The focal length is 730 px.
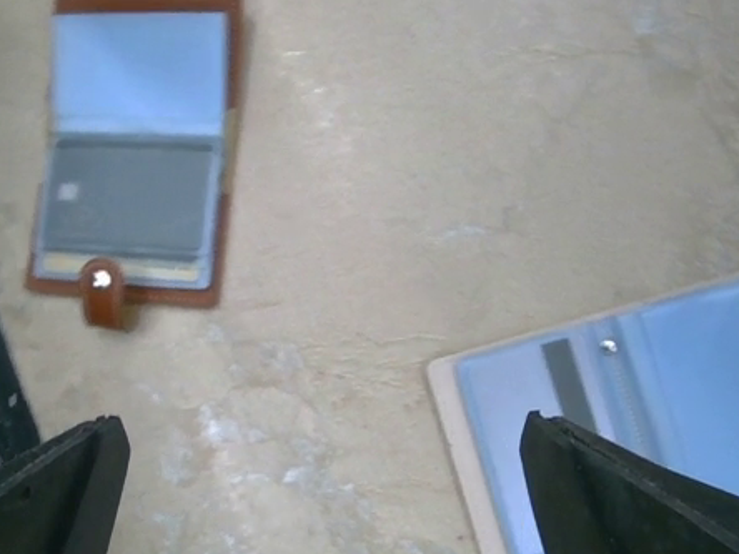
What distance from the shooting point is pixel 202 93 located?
1.161ft

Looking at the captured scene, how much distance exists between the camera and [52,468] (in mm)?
104

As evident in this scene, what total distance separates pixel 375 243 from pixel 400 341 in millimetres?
48

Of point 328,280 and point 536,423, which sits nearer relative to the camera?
point 536,423

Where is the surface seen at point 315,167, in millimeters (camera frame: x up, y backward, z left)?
(54, -356, 27)

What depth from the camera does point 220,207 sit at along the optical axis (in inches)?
14.04

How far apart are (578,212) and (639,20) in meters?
0.097

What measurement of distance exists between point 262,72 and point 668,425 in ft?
0.831

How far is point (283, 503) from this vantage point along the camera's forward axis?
339 millimetres

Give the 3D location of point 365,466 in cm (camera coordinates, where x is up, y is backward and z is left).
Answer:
(-8.8, -33.6, 0.2)

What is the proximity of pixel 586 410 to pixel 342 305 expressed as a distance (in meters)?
0.120

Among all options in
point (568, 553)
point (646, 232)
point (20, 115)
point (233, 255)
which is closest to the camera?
point (568, 553)

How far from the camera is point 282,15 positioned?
0.368 metres

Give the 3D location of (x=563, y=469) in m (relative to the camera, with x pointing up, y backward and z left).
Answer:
(-0.032, -0.123, -0.032)

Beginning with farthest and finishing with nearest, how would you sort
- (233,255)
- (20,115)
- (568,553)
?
(20,115) > (233,255) > (568,553)

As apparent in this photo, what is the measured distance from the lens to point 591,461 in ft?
0.362

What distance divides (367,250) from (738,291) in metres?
0.165

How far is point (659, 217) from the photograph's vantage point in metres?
0.334

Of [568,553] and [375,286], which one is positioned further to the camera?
[375,286]

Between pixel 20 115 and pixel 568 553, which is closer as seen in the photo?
pixel 568 553

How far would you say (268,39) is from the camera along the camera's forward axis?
1.206ft

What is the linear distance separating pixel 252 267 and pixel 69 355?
0.105 meters

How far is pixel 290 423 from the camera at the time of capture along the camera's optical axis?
343mm
